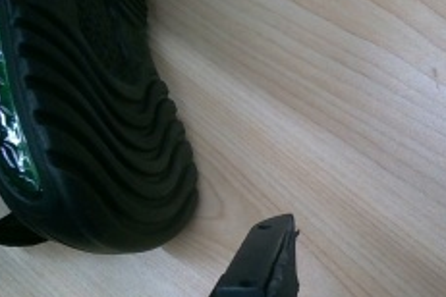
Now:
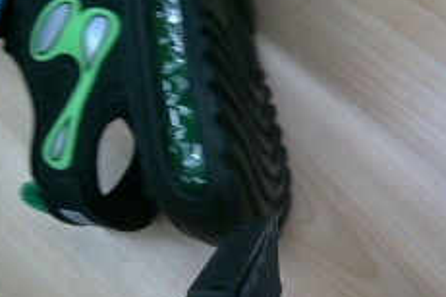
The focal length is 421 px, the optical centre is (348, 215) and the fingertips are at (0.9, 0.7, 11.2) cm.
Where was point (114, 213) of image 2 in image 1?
out of view
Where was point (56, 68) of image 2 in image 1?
out of view
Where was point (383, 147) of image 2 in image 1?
[292, 130]
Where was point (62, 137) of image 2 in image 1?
out of view
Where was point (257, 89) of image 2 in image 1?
[125, 82]
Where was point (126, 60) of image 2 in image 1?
out of view
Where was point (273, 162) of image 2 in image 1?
[154, 158]
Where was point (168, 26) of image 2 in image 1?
out of view
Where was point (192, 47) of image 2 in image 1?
[8, 40]
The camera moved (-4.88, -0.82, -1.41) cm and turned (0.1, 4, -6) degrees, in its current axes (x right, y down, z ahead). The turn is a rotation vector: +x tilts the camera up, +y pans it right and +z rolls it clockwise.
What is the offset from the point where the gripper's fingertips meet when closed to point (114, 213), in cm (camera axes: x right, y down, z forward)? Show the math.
In image 1: out of view, so can't triangulate
Depth: about 15.5 cm
Right of the camera = (x - centre x) * depth / focal length = (114 - 348) * 15.5 / 421 = -8.6 cm
Down from the camera = (y - centre y) * depth / focal length = (213 - 215) * 15.5 / 421 = -0.1 cm
Offset = (right, down, depth) - fingertips = (-8.6, -0.1, 15.5) - (0.9, 0.7, 11.2) = (-9.5, -0.8, 4.3) cm
Would the fingertips close on that exact spot? no
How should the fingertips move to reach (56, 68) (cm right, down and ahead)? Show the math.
In image 1: out of view, so can't triangulate
Depth: about 13.5 cm
Right of the camera: about -9.5 cm
Down from the camera: about -4.8 cm
Offset = (right, down, depth) - fingertips = (-9.5, -4.8, 13.5) - (0.9, 0.7, 11.2) = (-10.4, -5.5, 2.3) cm
Would the fingertips close on that exact spot? no
